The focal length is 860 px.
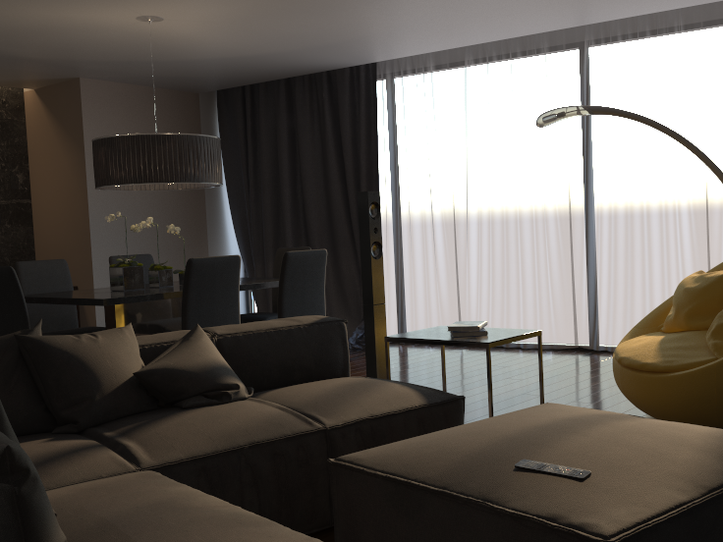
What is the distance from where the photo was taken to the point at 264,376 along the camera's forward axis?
12.5 ft

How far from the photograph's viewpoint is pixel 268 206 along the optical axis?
852cm

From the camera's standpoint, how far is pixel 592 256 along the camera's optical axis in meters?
6.82

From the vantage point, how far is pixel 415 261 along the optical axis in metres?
7.81

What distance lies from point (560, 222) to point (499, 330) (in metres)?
3.08

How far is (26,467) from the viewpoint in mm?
1619

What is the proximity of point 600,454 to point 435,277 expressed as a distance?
547 cm

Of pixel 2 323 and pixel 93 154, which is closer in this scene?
pixel 2 323

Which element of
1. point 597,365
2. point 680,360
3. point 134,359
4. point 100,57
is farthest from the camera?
point 100,57

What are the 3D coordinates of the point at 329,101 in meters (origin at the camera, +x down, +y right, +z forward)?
(-1.57, -0.29, 8.05)

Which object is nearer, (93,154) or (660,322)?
(660,322)

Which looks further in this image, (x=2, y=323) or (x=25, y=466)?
(x=2, y=323)

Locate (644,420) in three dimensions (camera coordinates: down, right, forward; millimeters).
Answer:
(482, 910, 2713)

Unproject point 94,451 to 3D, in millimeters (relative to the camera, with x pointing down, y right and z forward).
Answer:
(563, -830, 2773)

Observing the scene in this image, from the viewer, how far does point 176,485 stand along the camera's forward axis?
242 cm

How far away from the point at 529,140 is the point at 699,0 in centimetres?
188

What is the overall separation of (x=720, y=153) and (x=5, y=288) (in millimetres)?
4876

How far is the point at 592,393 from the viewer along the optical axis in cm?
526

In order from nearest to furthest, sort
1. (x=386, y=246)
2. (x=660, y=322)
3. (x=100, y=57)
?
(x=660, y=322) < (x=100, y=57) < (x=386, y=246)

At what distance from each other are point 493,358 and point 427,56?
9.00ft

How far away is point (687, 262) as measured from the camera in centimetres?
635

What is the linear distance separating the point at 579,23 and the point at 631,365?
3.02 meters

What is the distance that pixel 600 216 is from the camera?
266 inches
